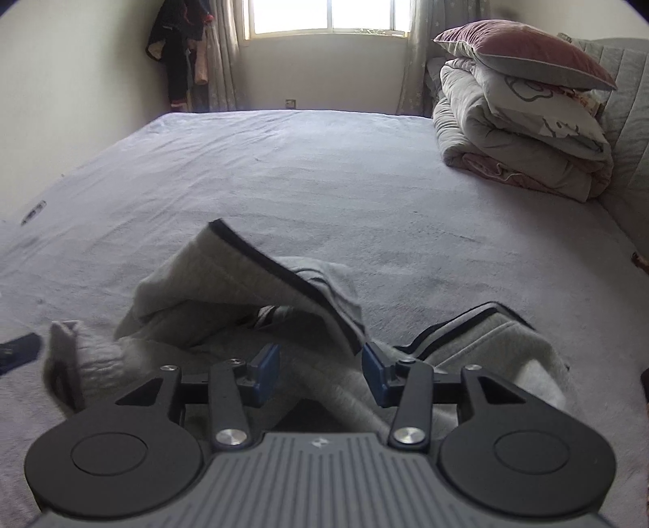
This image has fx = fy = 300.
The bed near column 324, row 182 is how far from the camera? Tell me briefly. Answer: 63.4 centimetres or so.
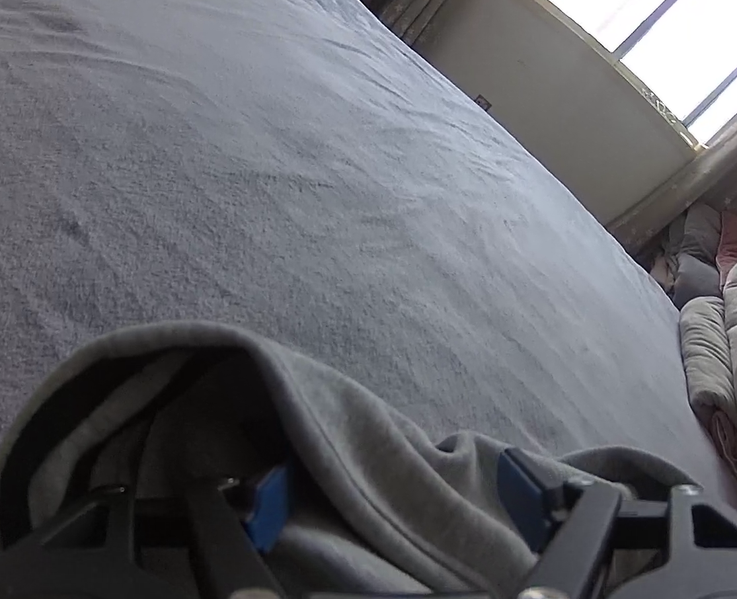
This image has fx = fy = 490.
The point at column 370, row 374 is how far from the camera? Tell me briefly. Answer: 33.1 centimetres or so.
